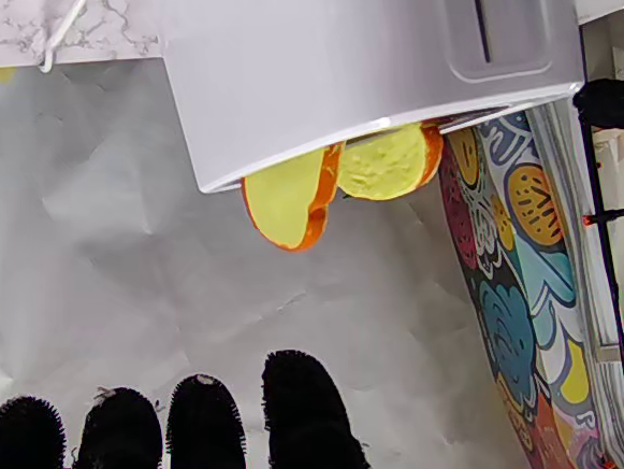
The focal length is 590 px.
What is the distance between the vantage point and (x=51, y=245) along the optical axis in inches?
33.45

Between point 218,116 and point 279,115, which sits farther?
point 218,116

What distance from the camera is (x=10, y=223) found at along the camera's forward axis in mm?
805

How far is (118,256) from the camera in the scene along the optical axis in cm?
90.1

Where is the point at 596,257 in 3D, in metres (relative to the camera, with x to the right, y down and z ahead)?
(0.631, 0.056, 1.426)

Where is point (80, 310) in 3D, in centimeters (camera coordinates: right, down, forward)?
(-35.3, 11.5, 84.8)

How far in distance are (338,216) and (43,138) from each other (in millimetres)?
524

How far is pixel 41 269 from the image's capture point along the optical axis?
2.728 ft

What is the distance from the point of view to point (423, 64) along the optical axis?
22.9cm

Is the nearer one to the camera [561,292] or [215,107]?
[215,107]

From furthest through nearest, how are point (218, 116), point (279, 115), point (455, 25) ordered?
1. point (218, 116)
2. point (279, 115)
3. point (455, 25)

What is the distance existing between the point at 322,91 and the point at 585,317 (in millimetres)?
1335

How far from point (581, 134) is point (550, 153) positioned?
0.09m

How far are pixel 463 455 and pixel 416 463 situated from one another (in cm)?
12.5

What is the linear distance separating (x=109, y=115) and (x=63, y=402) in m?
0.45

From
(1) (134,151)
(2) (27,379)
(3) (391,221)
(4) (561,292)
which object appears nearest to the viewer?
(2) (27,379)

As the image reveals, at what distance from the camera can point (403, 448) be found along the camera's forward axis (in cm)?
103.2

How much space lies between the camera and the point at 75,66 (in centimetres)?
91.1

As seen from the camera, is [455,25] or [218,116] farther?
[218,116]

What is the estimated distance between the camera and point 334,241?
1069 millimetres

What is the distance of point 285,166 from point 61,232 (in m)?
0.65

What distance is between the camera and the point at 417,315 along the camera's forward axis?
112.7 cm

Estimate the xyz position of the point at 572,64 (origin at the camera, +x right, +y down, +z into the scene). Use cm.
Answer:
(10.8, -7.1, 27.1)
